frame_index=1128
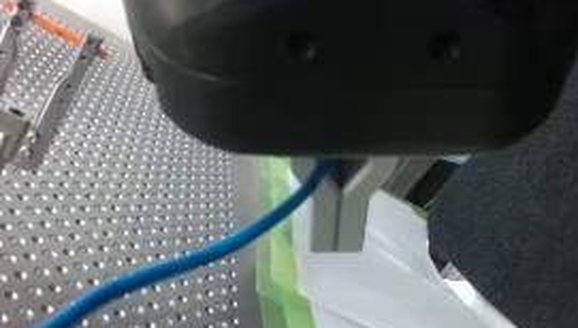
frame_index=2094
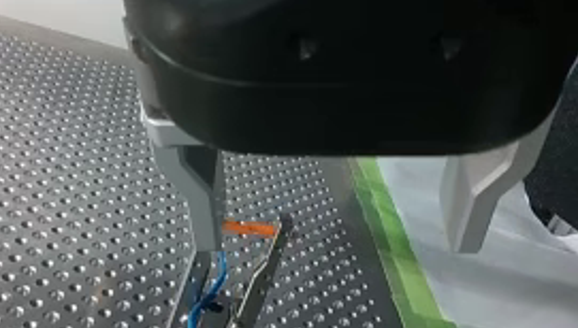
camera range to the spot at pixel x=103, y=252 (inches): 17.8
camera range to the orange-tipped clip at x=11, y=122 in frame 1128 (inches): 10.1
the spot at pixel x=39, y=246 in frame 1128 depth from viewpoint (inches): 15.8
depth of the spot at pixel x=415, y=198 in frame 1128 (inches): 57.5
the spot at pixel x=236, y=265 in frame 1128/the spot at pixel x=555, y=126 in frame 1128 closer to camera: spot at pixel x=236, y=265 in frame 1128
